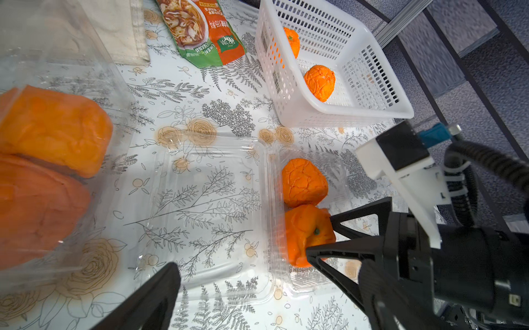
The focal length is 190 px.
> From the wrist camera, does the orange located at (x=320, y=78) show up left or right of the gripper?
Right
> Lateral offset direction of the container located at (x=54, y=55) relative to the TCP: left or right?
Left
> Going 16 inches along the direction the fingers point: short of the container located at (x=54, y=55) still? True or false?
False
> How far is the orange located at (x=320, y=78) in front of your fingers, counting only the gripper's forward direction? No need to be exact. Don't use digits.
Twelve inches
